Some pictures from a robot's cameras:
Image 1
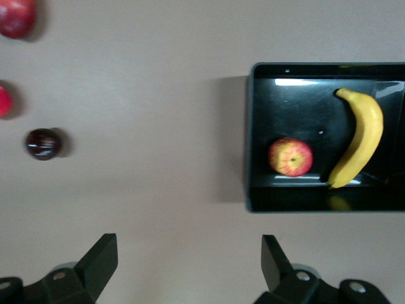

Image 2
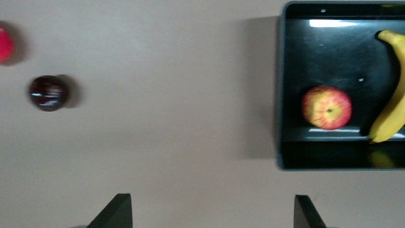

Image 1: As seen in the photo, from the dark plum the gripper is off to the right.
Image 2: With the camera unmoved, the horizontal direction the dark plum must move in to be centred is right.
